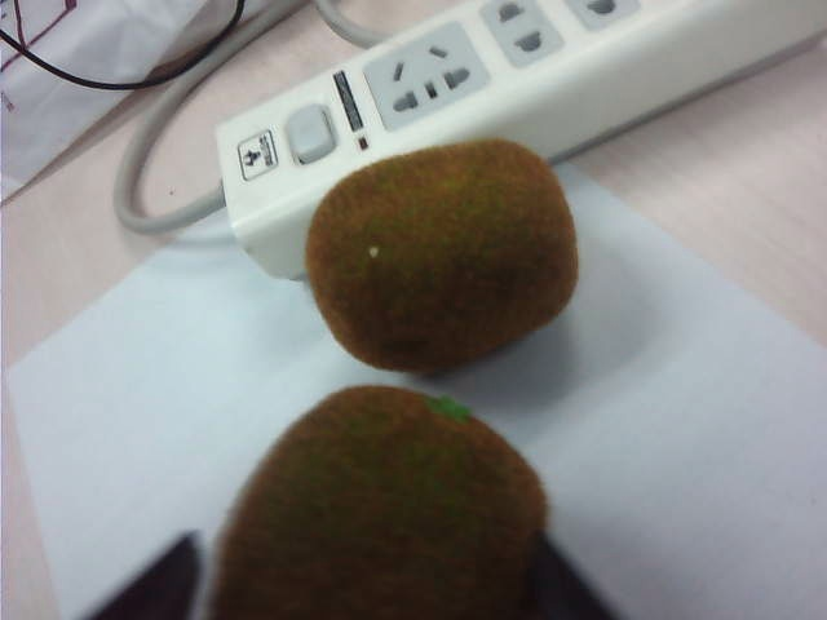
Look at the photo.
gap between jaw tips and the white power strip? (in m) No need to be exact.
0.13 meters
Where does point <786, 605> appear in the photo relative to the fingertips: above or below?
below
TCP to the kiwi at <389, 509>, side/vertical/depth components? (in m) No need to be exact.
0.00 meters right, 0.01 meters up and 0.00 meters back
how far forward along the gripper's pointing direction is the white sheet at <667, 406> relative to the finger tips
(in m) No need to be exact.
0.05 meters
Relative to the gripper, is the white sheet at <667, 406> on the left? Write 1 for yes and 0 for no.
0
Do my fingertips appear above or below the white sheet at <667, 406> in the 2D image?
below
